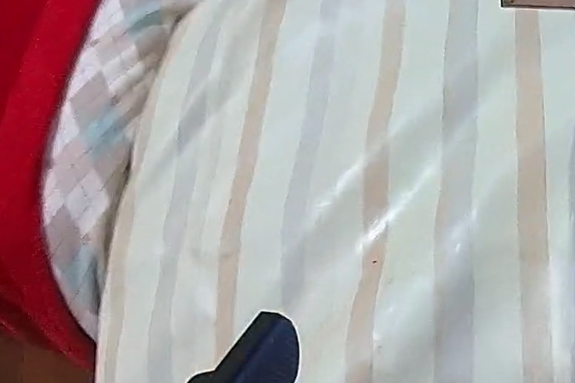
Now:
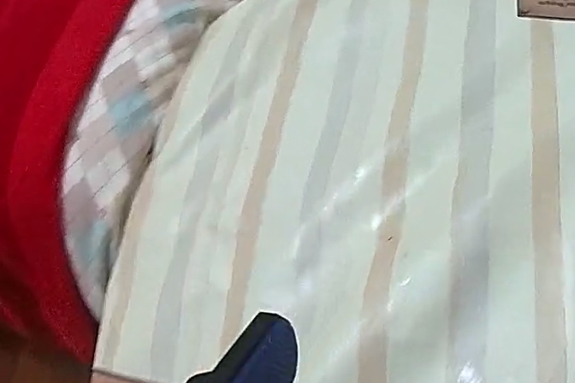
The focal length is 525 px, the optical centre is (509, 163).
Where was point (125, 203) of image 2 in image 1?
[107, 226]
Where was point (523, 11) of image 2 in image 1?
[507, 0]
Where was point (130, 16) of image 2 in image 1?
[96, 22]
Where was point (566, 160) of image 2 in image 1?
[553, 174]
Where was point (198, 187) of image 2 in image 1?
[176, 207]
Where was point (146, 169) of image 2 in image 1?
[125, 188]
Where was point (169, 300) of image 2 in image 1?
[159, 327]
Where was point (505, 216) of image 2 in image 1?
[489, 237]
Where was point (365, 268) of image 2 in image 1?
[349, 294]
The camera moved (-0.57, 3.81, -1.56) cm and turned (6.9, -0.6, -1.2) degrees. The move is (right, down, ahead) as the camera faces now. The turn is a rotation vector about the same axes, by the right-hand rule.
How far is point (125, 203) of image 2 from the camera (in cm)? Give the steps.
In image 1: (107, 226)
Lens distortion: too large to triangulate
Depth by eye ≈ 26.5 cm
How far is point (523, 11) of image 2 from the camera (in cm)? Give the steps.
In image 1: (507, 0)
Lens distortion: too large to triangulate
Depth by eye ≈ 32.5 cm
